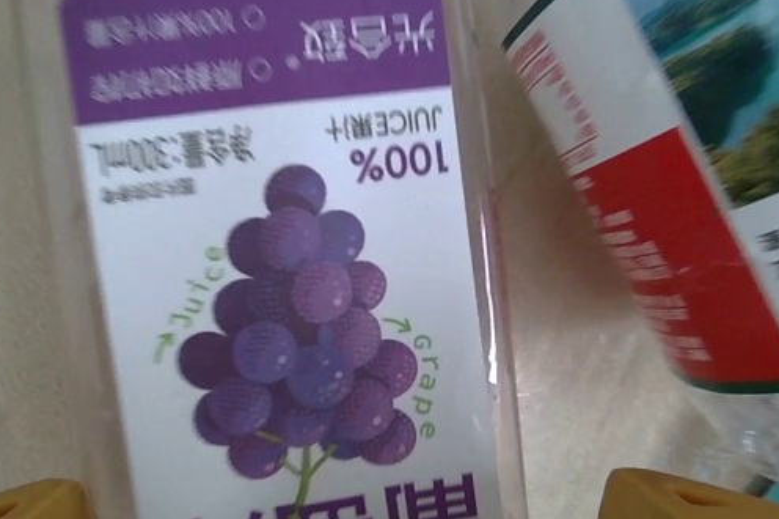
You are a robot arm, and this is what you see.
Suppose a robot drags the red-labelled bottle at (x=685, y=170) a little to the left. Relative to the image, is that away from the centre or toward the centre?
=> toward the centre
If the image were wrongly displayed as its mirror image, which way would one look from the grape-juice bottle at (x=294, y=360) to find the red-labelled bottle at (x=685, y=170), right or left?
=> left
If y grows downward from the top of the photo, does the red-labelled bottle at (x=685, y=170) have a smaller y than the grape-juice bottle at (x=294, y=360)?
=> yes
